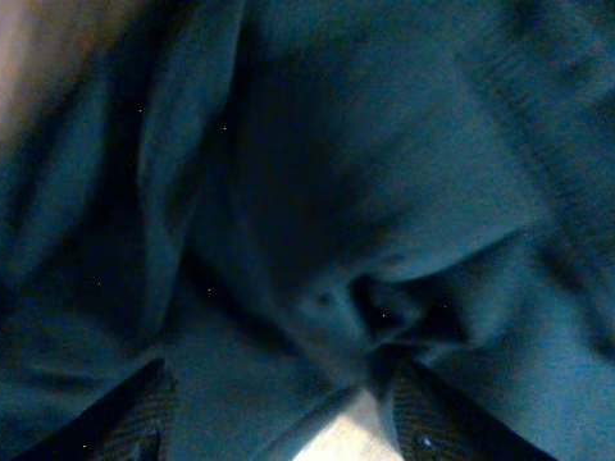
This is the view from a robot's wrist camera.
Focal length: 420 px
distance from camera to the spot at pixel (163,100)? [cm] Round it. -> 9cm
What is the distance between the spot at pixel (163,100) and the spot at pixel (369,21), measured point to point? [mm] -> 52mm
